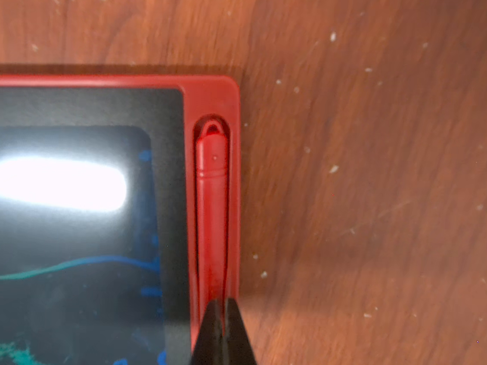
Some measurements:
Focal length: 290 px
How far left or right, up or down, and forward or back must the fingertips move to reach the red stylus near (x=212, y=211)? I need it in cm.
Left: 0.5 centimetres, up: 3.6 centimetres, forward: 0.6 centimetres.
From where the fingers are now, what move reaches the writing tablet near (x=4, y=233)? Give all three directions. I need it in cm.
Left: 6.6 centimetres, up: 3.0 centimetres, forward: 0.3 centimetres.
